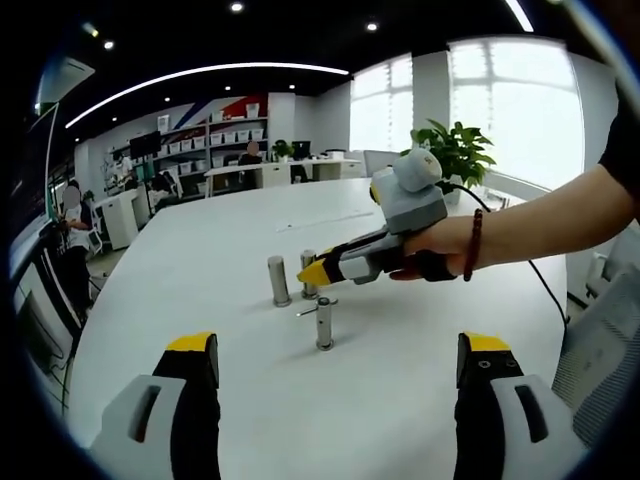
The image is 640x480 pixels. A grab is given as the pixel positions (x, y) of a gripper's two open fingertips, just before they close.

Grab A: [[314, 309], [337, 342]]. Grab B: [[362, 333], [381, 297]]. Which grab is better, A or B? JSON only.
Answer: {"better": "A", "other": "misses"}

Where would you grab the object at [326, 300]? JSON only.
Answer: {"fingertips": [[307, 346], [337, 307]]}

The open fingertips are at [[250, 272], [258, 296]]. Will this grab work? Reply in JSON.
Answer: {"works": false, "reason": "misses"}

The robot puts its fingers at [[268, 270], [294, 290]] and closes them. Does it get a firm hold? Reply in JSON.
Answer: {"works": true}

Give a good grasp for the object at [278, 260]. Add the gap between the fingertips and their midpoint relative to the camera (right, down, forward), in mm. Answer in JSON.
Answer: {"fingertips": [[258, 283], [298, 281]], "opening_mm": 51, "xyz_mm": [-67, 48, 250]}

